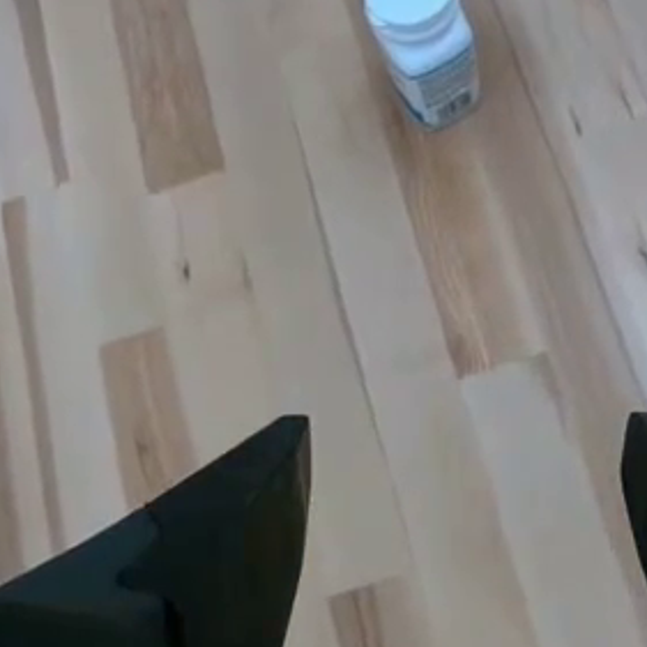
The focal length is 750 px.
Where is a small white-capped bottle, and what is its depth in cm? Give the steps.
Location: (415, 8)
Opposite edges: (383, 48), (469, 23)
Span in the image = √((469 - 383)² + (48 - 23)²) = 90 px
Physical span ≈ 4.0 cm
Distance = focal length × physical span / span in the image = 750 × 4.0 / 90 = 33.3 cm
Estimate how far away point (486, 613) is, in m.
0.336
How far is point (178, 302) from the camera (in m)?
0.397
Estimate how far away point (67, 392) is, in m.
0.396
